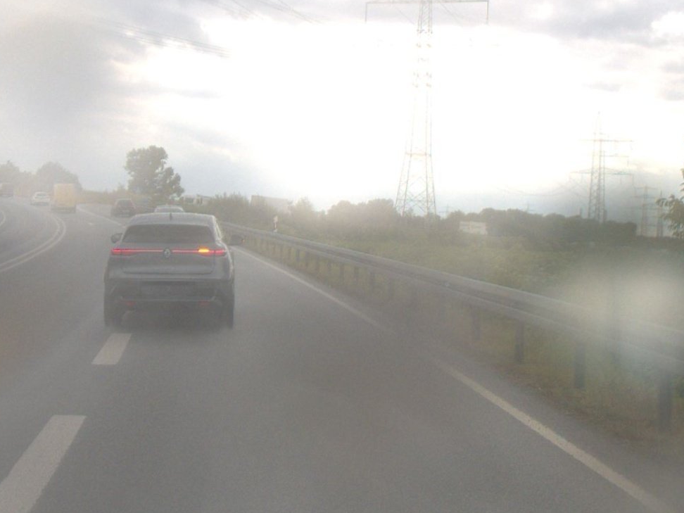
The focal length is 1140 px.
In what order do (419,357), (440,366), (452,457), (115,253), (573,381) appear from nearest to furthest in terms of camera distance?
1. (452,457)
2. (573,381)
3. (440,366)
4. (419,357)
5. (115,253)

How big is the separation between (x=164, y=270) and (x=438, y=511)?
8.40m

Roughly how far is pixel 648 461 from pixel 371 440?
1832 millimetres

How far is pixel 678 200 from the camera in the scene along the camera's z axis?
17.9m

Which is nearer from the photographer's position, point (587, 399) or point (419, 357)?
point (587, 399)

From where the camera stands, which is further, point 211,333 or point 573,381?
point 211,333

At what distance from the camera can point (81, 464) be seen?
710 centimetres

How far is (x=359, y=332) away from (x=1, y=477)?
9.00m

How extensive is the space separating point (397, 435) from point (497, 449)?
2.53 ft

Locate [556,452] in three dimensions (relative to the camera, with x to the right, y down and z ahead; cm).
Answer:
(140, 122, 758)

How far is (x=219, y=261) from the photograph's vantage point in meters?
14.1

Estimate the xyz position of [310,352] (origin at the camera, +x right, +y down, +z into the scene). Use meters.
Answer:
(-0.36, 1.06, 13.16)

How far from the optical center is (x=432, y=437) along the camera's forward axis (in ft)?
26.6

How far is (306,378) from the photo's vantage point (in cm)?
1086

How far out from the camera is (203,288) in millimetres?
14000

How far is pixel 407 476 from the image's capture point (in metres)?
6.94

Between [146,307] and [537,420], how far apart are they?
6379mm

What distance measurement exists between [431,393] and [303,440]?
2.50 meters

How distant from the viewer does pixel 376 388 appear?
1034 centimetres

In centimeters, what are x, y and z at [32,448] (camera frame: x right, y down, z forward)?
(-211, 125, 767)

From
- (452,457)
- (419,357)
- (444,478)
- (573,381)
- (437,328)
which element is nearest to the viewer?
(444,478)

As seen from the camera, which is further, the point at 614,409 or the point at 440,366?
the point at 440,366

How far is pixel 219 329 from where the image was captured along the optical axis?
13999 mm
